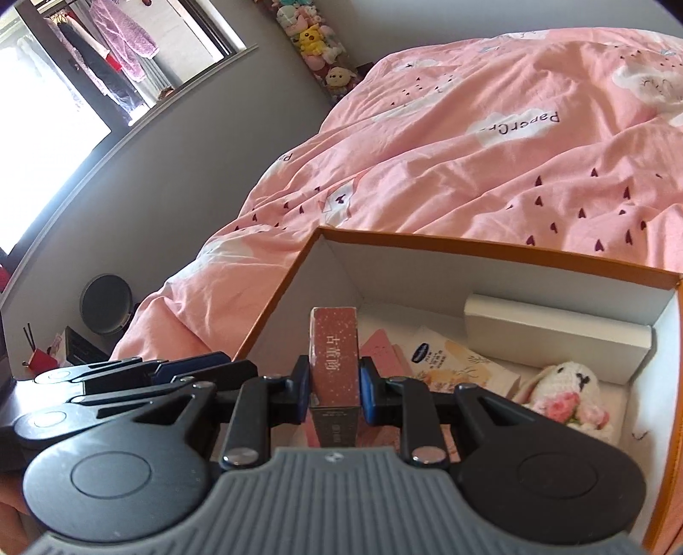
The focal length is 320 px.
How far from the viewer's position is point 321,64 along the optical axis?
1676mm

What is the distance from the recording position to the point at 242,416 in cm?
7.2

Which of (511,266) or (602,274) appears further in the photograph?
(511,266)

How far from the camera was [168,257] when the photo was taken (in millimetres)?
1297

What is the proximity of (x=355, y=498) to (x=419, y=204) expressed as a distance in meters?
0.378

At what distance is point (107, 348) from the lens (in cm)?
105.8

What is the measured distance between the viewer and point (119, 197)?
42.95 inches

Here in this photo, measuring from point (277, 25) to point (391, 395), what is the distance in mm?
2268

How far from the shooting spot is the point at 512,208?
1.004ft

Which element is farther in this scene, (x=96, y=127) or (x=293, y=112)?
(x=293, y=112)

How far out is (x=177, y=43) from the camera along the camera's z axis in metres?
1.745

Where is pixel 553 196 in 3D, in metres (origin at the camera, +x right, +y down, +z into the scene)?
(0.243, -0.103, 0.289)

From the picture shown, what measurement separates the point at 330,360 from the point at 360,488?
3.24 inches

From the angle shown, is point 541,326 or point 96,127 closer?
point 541,326

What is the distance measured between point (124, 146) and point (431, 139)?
1285 millimetres

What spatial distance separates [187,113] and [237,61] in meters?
0.473

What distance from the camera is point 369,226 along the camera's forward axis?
384mm

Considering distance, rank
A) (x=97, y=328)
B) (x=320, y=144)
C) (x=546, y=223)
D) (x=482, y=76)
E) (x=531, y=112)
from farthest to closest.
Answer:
(x=97, y=328) → (x=320, y=144) → (x=482, y=76) → (x=531, y=112) → (x=546, y=223)

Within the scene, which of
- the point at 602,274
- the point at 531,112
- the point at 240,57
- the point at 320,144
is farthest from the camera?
the point at 240,57

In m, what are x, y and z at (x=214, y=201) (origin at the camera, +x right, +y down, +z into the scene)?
(-0.598, -0.420, 1.449)

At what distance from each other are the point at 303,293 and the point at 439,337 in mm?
132

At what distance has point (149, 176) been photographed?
46.43 inches

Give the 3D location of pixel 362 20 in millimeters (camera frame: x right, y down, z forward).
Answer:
(159, -1658, 1462)
